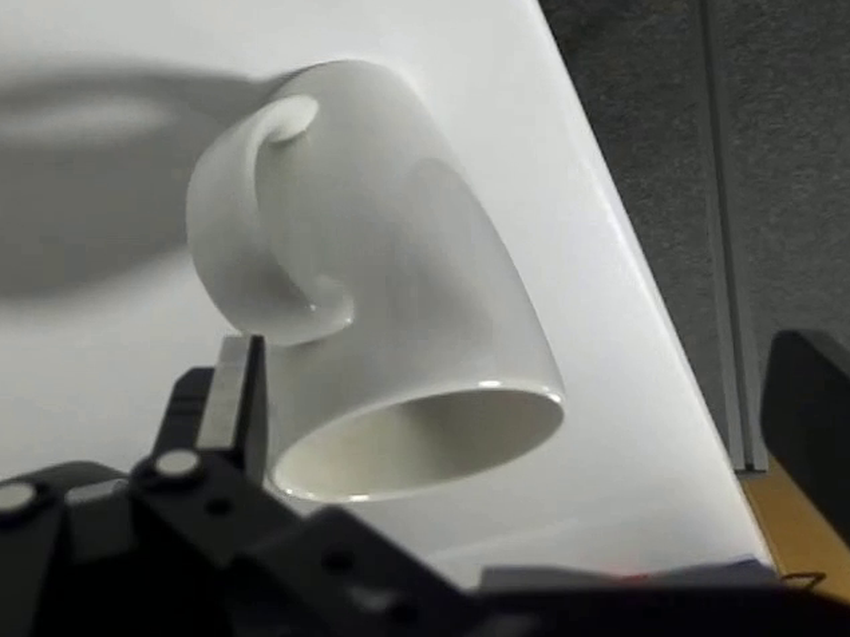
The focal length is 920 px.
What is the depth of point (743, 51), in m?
1.732
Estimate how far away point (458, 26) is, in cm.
24.3
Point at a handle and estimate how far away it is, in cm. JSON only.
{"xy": [280, 309], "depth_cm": 17.7}
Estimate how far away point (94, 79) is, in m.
0.234
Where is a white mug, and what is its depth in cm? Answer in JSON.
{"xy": [346, 245], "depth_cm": 20.4}
